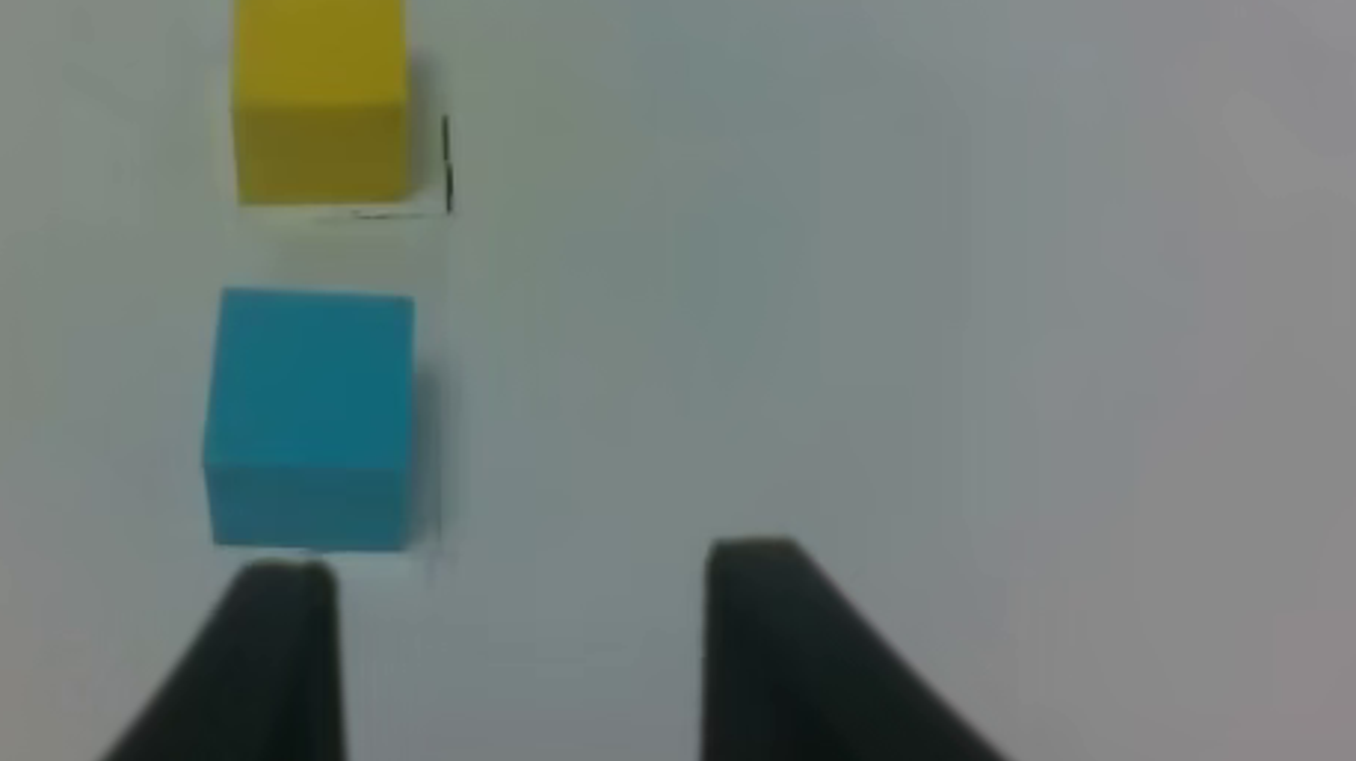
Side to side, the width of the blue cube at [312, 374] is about 4 cm.
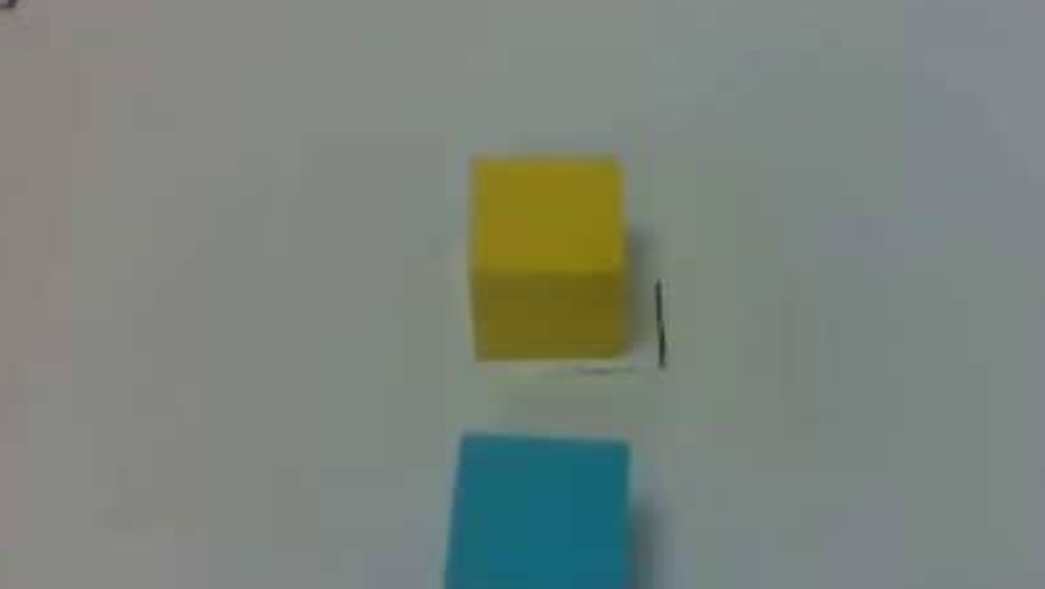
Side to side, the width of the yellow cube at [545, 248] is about 4 cm.
